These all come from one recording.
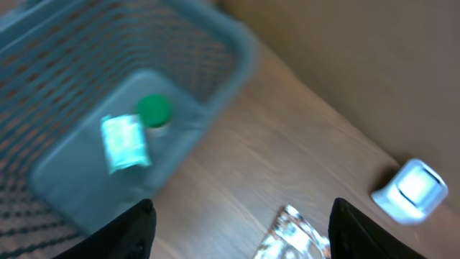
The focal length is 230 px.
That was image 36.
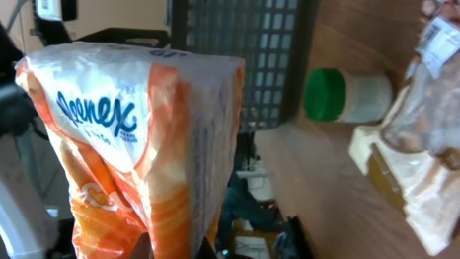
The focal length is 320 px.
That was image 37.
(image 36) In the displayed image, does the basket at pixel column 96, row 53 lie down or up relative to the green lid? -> up
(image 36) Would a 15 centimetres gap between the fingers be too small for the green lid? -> No.
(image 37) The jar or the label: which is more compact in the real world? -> label
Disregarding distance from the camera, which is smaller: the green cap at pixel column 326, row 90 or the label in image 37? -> label
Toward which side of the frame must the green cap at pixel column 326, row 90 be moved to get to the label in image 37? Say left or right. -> right
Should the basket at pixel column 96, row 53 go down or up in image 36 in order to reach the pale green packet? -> down
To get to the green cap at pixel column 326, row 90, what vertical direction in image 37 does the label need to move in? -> down
